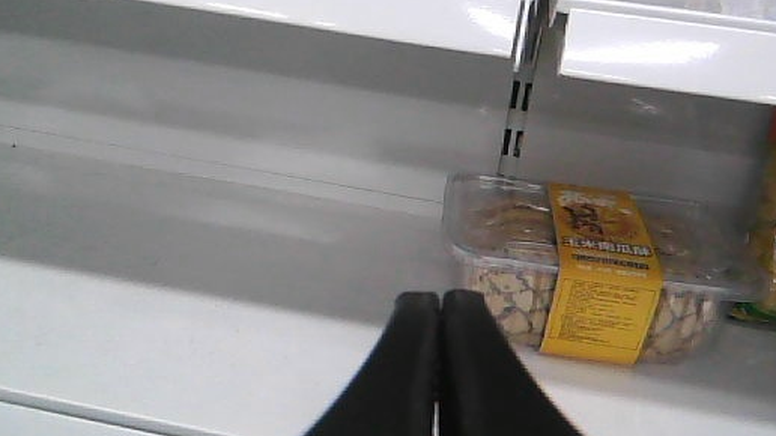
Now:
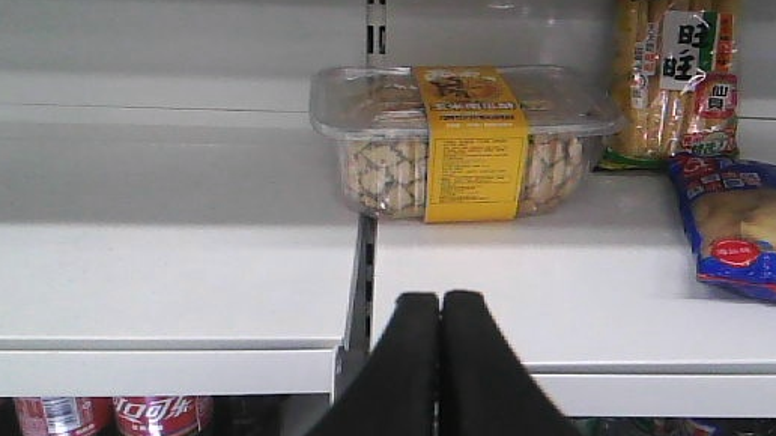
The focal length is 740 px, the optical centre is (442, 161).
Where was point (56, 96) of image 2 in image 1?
[207, 153]
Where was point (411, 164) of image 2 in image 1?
[534, 294]
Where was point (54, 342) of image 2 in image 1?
[176, 429]
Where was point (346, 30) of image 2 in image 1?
[483, 130]
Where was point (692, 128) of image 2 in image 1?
out of view
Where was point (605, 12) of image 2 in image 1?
[755, 150]
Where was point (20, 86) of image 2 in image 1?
[177, 139]
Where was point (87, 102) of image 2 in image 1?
[234, 163]
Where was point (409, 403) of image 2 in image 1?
on the gripper
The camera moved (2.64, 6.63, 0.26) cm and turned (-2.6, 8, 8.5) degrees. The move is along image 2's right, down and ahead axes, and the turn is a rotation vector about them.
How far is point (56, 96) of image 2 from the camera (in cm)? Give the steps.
Match in image 1: (207, 153)
Lens distortion: small
Corrected for the turn = (207, 153) rotated by (2.6, -8, -8.5) degrees = (86, 163)
Shift in y = 163 − 96 = 67 px
Pixels from centre = 163 − 161 = 2 px
Depth = (focal length × move down − pixels from centre × move ahead) / shift = (740 × 6.63 − 2 × 0.26) / 67 = (4906.2 − 0.52) / 67 = 4905.68 / 67 = 73.2 cm
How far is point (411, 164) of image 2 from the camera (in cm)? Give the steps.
Match in image 1: (534, 294)
Lens distortion: small
Corrected for the turn = (534, 294) rotated by (2.6, -8, -8.5) degrees = (446, 251)
Shift in y = 251 − 164 = 87 px
Pixels from centre = 251 − 161 = 90 px
Depth = (focal length × move down − pixels from centre × move ahead) / shift = (740 × 6.63 − 90 × 0.26) / 87 = (4906.2 − 23.4) / 87 = 4882.8 / 87 = 56.1 cm
